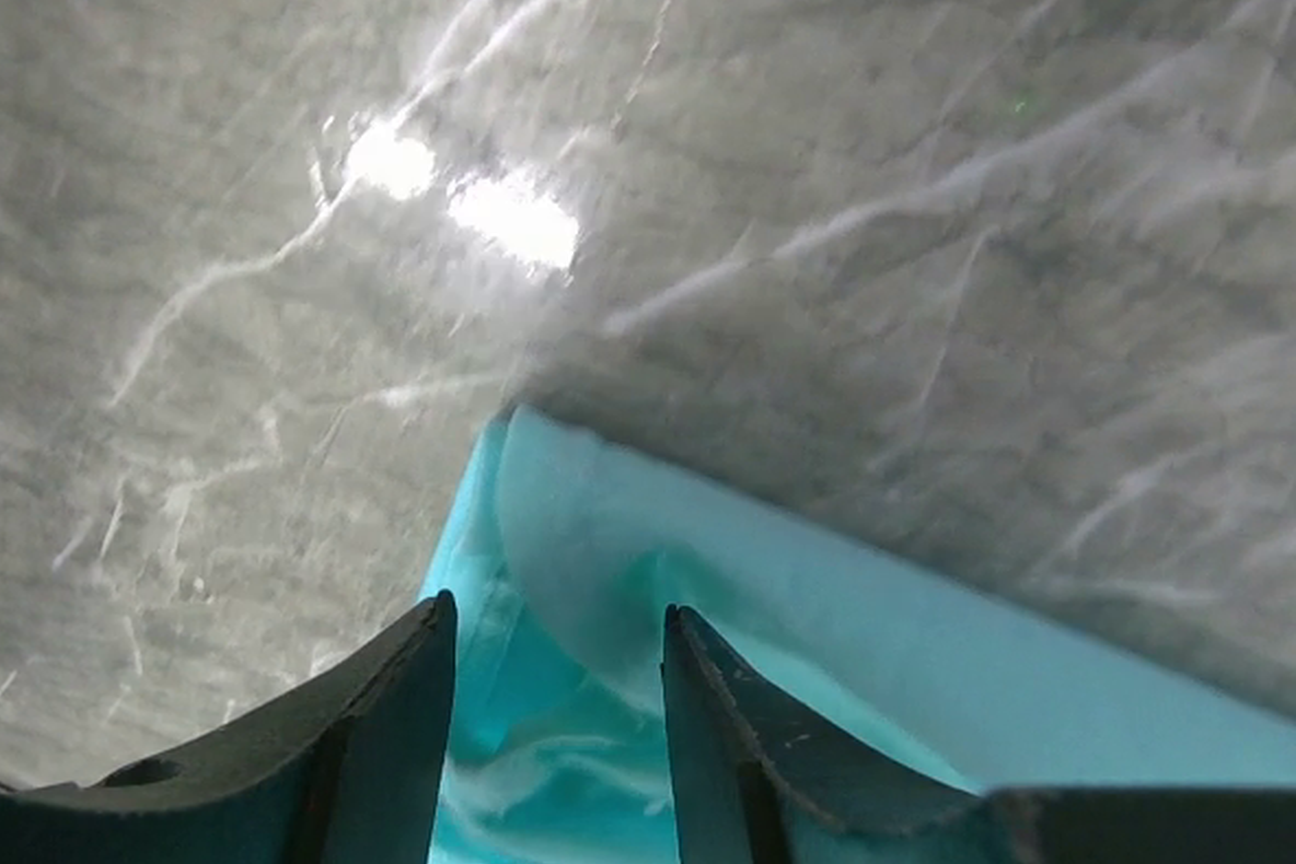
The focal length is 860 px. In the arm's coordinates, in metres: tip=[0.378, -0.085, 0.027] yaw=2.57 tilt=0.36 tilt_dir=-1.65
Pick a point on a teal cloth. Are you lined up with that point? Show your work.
Teal cloth: at (1025, 687)
Going straight down, the gripper lands at: (567, 596)
Offset right in the image ~ 0.081 m
Offset up in the image ~ -0.010 m
Image right, in the arm's axes = (cos(yaw), sin(yaw)) = (cos(2.57), sin(2.57)) = (-0.841, 0.541)
Image up, in the arm's axes = (-sin(yaw), cos(yaw)) = (-0.541, -0.841)
Move = offset right * image right + offset up * image up = 0.081 * (-0.841, 0.541) + (-0.010) * (-0.541, -0.841) = (-0.063, 0.052) m
New position = tip + move = (0.378, -0.085) + (-0.063, 0.052) = (0.315, -0.033) m
Distance to move = sqrt((-0.063)**2 + 0.052**2) = 0.082 m
Lined up (within 0.02 m)? 0.082 >= 0.02, so no
